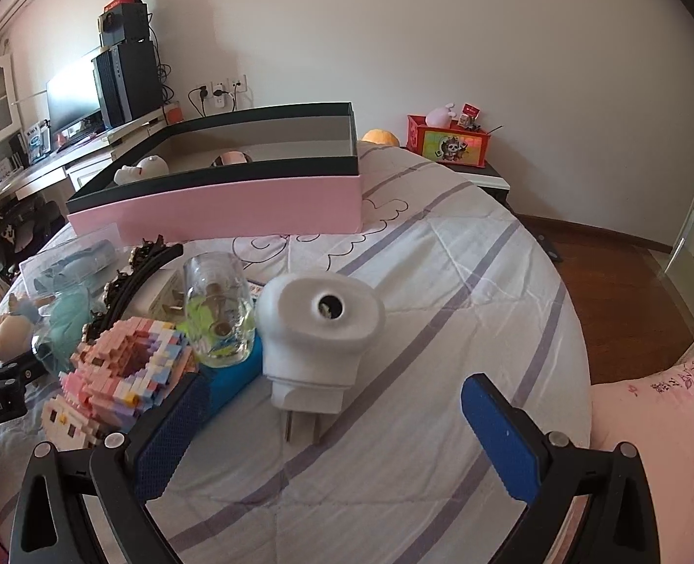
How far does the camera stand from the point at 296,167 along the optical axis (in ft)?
0.62

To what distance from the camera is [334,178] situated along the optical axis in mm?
192

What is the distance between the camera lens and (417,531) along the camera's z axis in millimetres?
80

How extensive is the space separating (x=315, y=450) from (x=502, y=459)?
0.236ft

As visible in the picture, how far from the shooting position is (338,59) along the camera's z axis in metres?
1.04

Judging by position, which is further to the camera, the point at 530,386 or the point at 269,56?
the point at 269,56

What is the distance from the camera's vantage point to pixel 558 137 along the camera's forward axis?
1.18 m

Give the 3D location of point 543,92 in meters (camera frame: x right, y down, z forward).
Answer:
(0.986, -0.946, 1.035)

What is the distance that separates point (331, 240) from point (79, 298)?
0.18 meters

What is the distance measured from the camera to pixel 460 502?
0.09 metres

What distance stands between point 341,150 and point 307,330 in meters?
0.31

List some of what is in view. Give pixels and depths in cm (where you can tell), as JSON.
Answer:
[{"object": "pink box", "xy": [241, 201], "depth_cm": 20.1}, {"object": "white plug", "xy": [317, 343], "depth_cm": 9.6}, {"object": "glass jar", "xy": [217, 308]}]

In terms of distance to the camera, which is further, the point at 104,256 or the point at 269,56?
the point at 269,56

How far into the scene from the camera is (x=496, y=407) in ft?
0.27

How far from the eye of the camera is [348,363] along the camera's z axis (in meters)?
0.10

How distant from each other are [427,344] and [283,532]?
10.9 cm

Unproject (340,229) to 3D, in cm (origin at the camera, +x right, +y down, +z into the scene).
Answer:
(-0.4, -3.8, 21.7)

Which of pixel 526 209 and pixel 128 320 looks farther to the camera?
pixel 526 209
